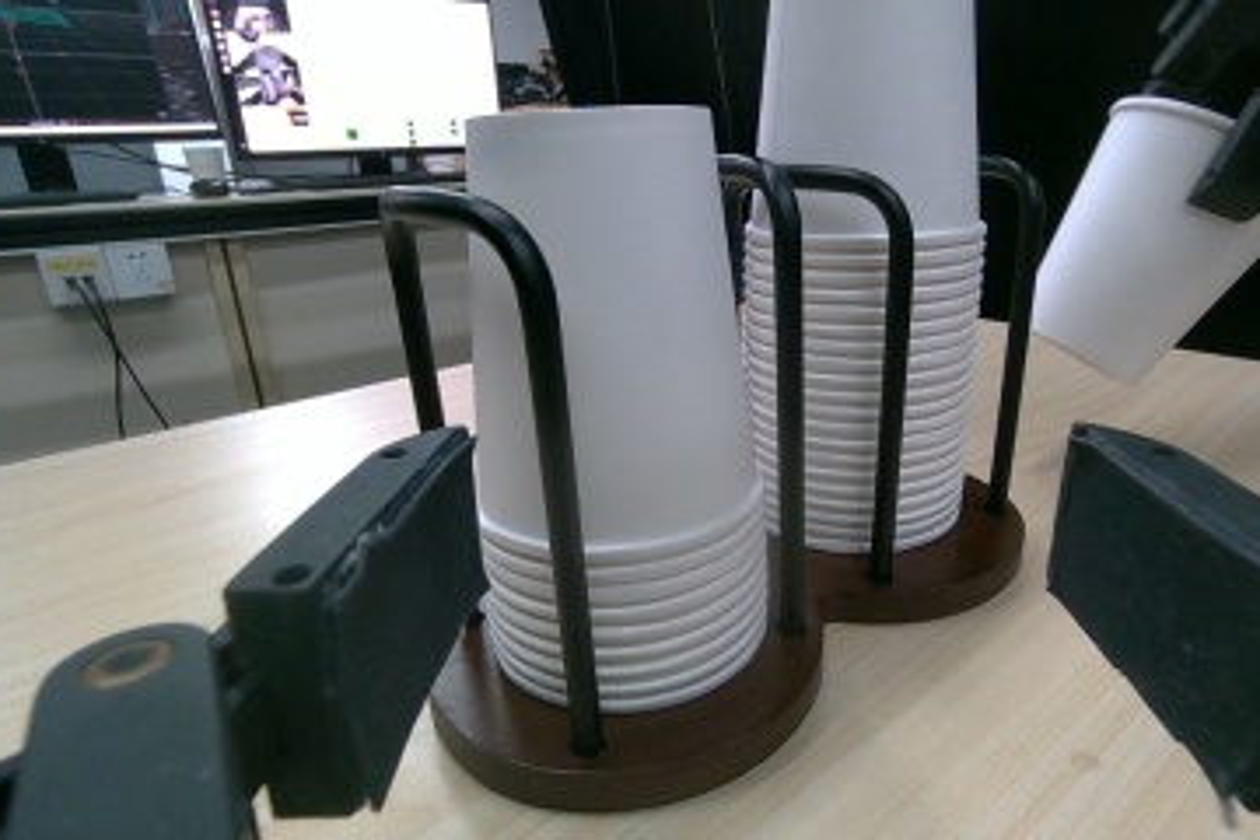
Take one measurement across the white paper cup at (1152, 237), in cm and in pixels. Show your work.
Actual span ~ 6.3 cm
Opposite edges: (1076, 194), (1231, 283)
Span in the image = sqrt((1231 - 1076)**2 + (283 - 194)**2) = 179 px
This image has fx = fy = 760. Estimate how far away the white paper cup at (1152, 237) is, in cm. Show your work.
Depth = focal length * actual span / span in the image = 760 * 6.3 / 179 = 26.7 cm
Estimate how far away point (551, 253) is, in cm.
14.9
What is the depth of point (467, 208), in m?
0.131
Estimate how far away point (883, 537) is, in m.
0.222
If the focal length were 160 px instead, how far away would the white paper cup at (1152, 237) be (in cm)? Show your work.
Depth = focal length * actual span / span in the image = 160 * 6.3 / 179 = 5.6 cm
